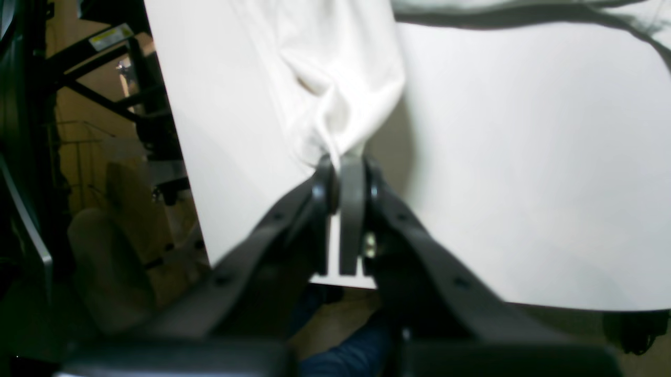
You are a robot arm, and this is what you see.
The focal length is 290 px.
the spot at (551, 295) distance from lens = 17.3 cm.
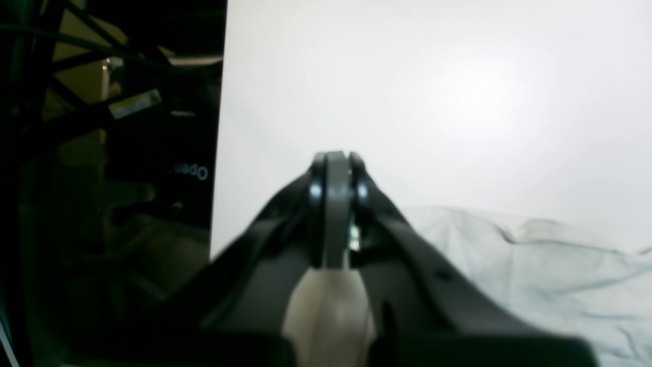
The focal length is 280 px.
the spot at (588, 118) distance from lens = 15.7 cm.
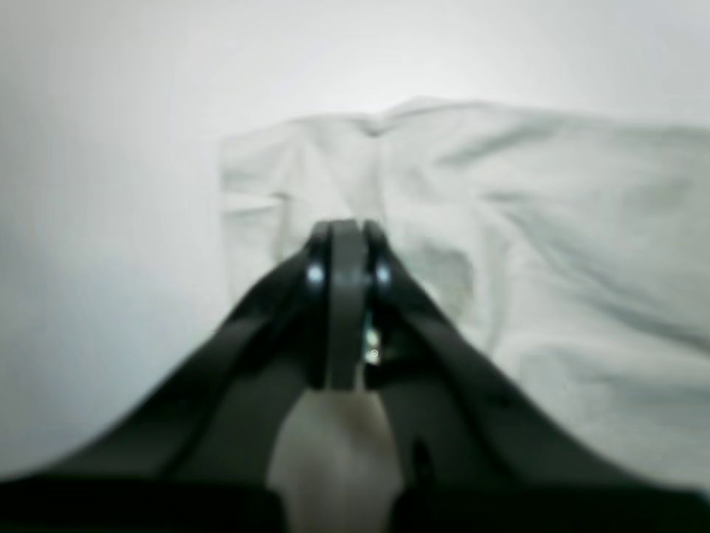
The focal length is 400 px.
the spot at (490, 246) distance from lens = 18.1 cm.
